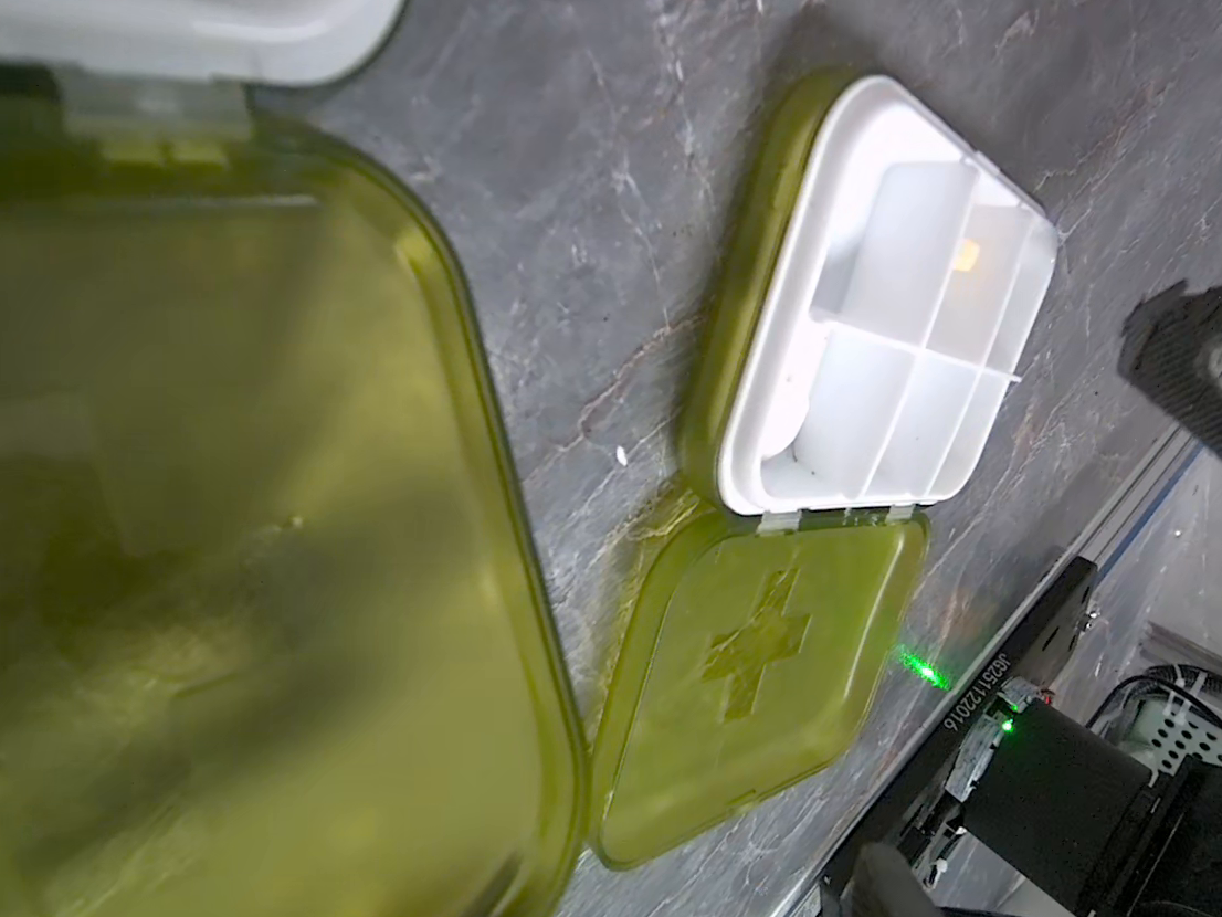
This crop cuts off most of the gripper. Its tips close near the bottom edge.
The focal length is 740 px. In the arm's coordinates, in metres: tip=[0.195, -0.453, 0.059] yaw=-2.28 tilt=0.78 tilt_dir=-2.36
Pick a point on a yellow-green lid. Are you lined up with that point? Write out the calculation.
Yellow-green lid: at (767, 619)
Where the gripper would land if lowered vertically: (510, 710)
Gap right in the image ≈ 0.062 m
Gap up in the image ≈ -0.015 m, ignoring height (the point only appears above the landing spot because of the viewpoint)
Image right, in the arm's axes = (cos(yaw), sin(yaw)) = (cos(-2.28), sin(-2.28)) = (-0.651, -0.759)
Image up, in the arm's axes = (-sin(yaw), cos(yaw)) = (0.759, -0.651)
Move = gap right × image right + gap up × image up = 0.062 × (-0.651, -0.759) + (-0.015) × (0.759, -0.651) = (-0.052, -0.037) m
Goal = tip + move = (0.195, -0.453) + (-0.052, -0.037) = (0.143, -0.490) m
Distance to move = √((-0.052)² + (-0.037)²) = 0.064 m
Lined up (within 0.02 m)? 0.064 ≥ 0.02, so no
